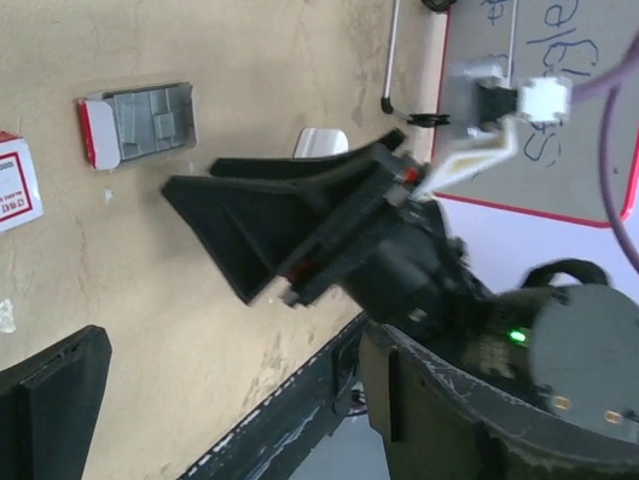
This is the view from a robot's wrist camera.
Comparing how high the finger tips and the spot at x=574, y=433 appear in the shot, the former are higher.
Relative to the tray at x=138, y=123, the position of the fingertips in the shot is lower.
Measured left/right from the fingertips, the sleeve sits 7.7 cm to the left.
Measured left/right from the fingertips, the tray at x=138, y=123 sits 6.4 cm to the left.
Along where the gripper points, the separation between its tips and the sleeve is 13.9 cm.
